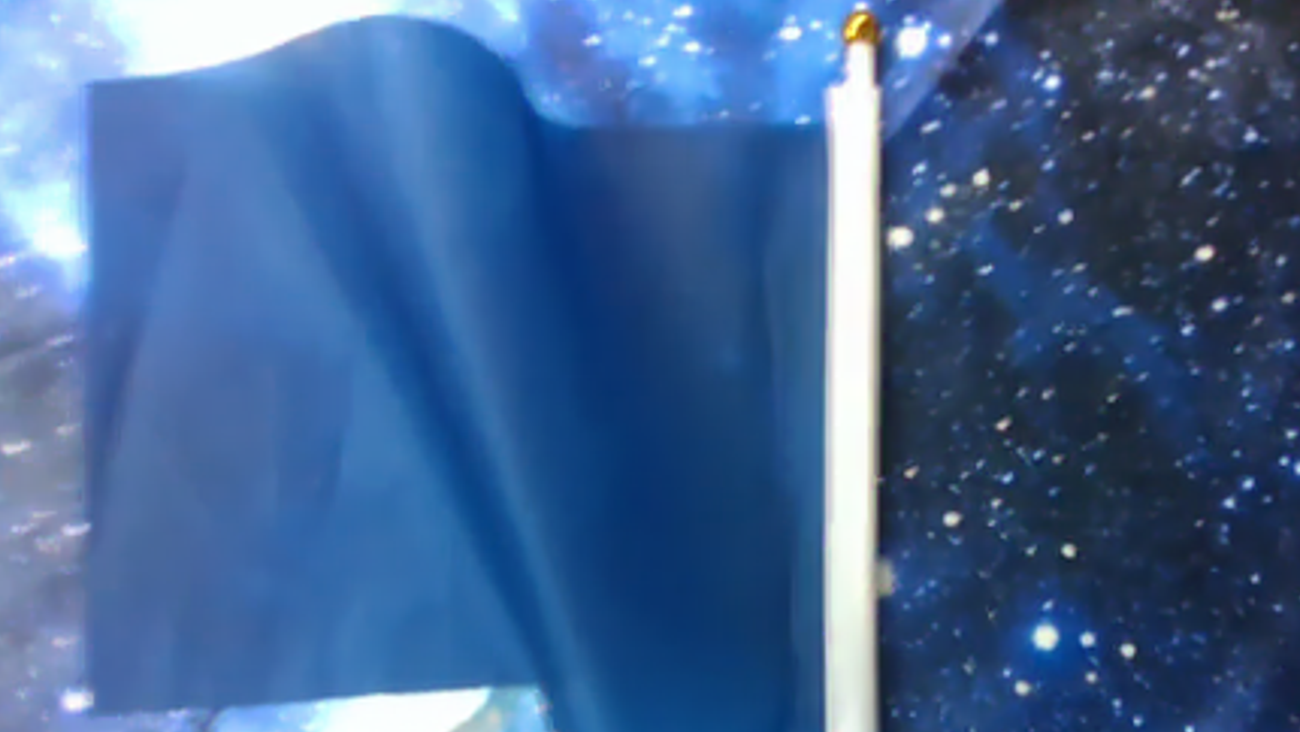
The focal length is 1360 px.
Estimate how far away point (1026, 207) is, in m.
0.291
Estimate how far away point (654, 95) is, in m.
0.294
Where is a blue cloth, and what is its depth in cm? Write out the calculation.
Pixel: (458, 310)
Edges: (88, 389), (819, 397)
Size in the image = sqrt((819 - 88)^2 + (397 - 389)^2) = 731 px
Real size: about 15.5 cm
Depth = focal length * real size / size in the image = 1360 * 15.5 / 731 = 28.8 cm
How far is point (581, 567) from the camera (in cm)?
26.5
